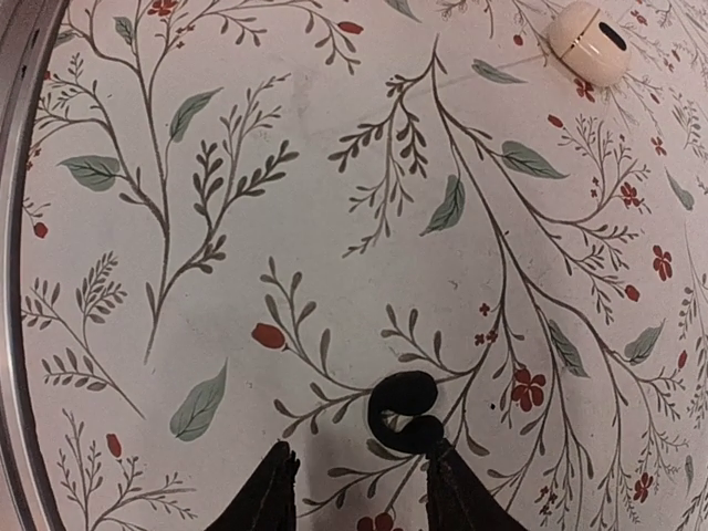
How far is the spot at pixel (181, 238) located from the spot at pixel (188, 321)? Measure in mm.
28mm
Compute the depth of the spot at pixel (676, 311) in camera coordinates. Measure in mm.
133mm
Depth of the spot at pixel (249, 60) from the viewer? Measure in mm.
136mm
